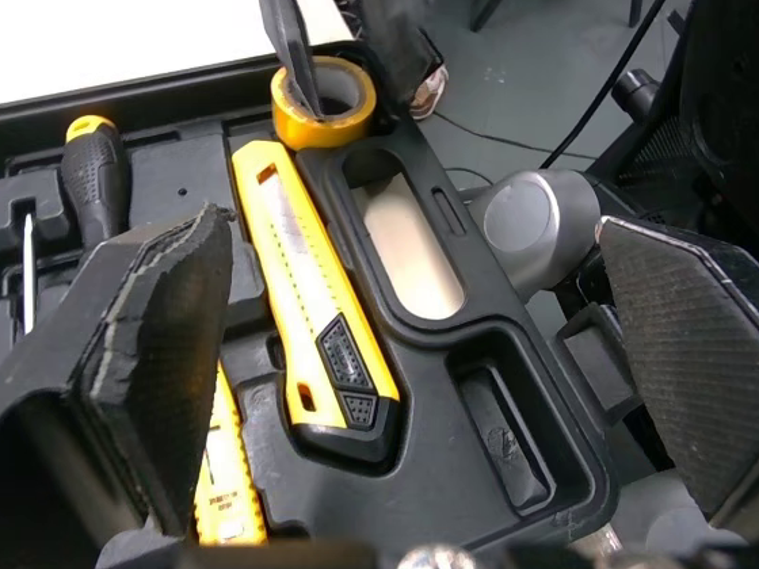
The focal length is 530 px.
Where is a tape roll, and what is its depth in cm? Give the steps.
Pixel: (349, 98)
Edge pixels: (272, 106), (376, 98)
Apparent size = √((376 − 272)² + (106 − 98)²) = 104 px
Real size ≈ 4.6 cm
Depth = focal length × real size ÷ apparent size = 530 × 4.6 ÷ 104 = 23.4 cm
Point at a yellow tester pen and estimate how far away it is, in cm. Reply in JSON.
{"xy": [343, 394], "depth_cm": 17.9}
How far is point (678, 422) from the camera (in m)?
0.077
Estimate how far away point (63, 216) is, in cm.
20.6
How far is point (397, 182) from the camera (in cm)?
24.7
